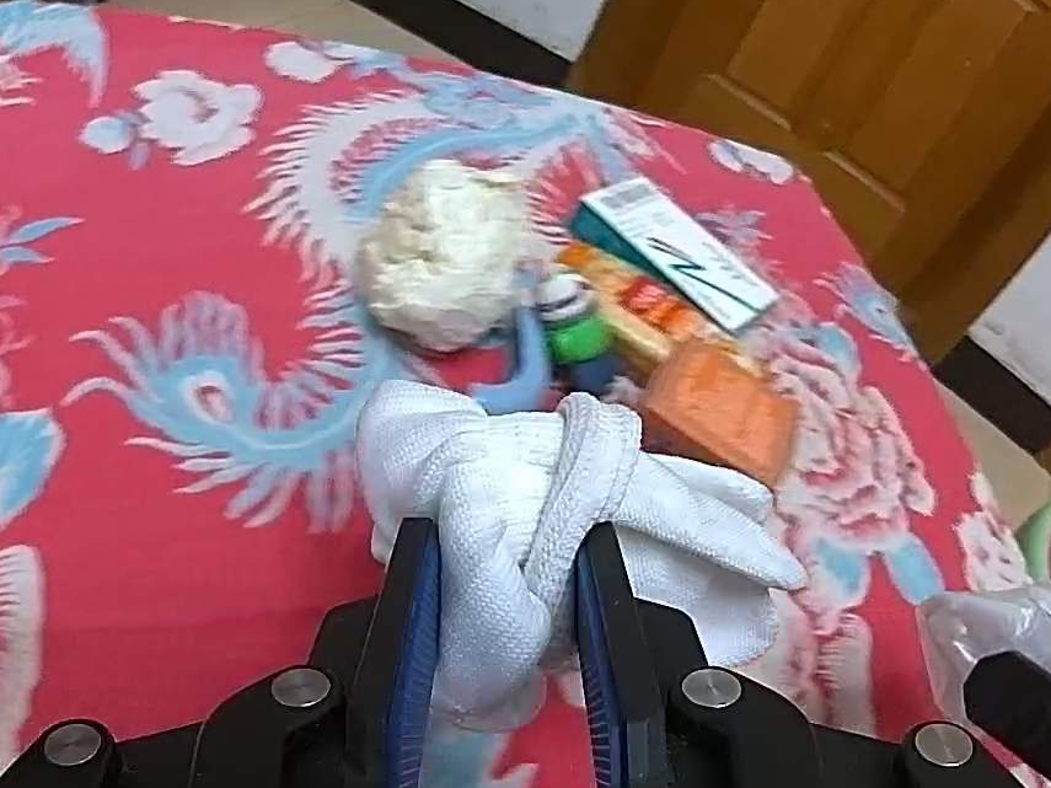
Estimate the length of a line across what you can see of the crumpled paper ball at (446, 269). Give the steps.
Physical size ≈ 6.7 cm
Edge pixels: (409, 344), (497, 168)
Size in the image = √((497 - 409)² + (344 - 168)²) = 197 px
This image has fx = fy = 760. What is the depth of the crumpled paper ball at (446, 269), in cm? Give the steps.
Depth = focal length · physical size / size in the image = 760 · 6.7 / 197 = 25.8 cm
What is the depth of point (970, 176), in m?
1.387
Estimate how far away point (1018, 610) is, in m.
0.142
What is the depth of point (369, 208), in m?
0.302
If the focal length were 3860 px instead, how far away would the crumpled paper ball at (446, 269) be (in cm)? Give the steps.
Depth = focal length · physical size / size in the image = 3860 · 6.7 / 197 = 131.3 cm
